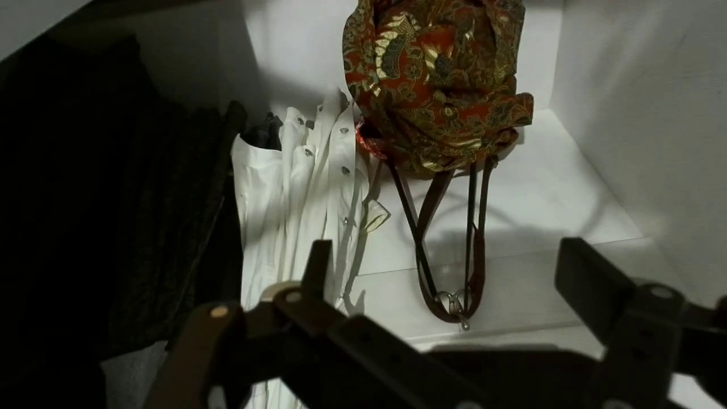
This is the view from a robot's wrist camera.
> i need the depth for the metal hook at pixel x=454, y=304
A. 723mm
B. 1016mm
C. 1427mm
A
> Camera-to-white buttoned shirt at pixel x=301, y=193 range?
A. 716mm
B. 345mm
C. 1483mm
A
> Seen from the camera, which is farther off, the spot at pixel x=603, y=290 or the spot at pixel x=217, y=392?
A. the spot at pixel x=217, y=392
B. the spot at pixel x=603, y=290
B
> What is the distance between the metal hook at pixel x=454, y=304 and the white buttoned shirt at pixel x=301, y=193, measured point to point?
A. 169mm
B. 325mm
B
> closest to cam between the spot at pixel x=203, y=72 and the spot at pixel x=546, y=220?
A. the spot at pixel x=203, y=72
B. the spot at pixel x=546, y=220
B
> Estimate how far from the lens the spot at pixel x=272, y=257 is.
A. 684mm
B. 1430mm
A
